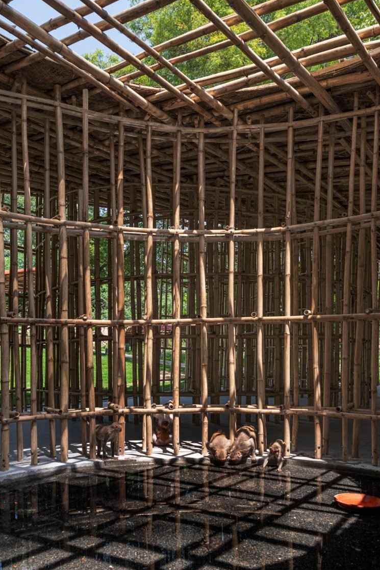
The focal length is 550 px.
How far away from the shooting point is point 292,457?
20.1 feet

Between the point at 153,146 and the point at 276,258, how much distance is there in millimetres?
2660

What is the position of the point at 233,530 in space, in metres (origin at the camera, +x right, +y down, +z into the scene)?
(0.32, 1.79, 3.96)

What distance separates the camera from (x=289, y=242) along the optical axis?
6.54 metres

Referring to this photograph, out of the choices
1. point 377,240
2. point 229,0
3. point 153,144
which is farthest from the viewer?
point 377,240

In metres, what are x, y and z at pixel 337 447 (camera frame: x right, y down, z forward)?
(1.82, 2.01, 6.71)

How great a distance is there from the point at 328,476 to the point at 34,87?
5.17 m

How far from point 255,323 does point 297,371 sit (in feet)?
2.85

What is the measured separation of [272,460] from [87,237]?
3167mm

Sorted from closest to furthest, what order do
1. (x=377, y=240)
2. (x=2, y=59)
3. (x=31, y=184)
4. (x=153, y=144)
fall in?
(x=2, y=59) → (x=153, y=144) → (x=31, y=184) → (x=377, y=240)

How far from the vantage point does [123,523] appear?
4108 mm

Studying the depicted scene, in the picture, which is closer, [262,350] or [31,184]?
[262,350]

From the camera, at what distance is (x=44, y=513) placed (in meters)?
4.35

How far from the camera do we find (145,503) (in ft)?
15.2

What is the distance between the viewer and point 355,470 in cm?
561

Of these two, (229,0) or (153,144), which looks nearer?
(229,0)

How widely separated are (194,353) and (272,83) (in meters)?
4.63

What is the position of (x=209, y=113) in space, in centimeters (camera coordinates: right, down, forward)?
(24, -209, 674)

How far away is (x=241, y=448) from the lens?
6001 millimetres

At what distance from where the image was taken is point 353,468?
5.65 meters

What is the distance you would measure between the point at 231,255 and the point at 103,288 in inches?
670

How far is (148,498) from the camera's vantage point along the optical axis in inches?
188
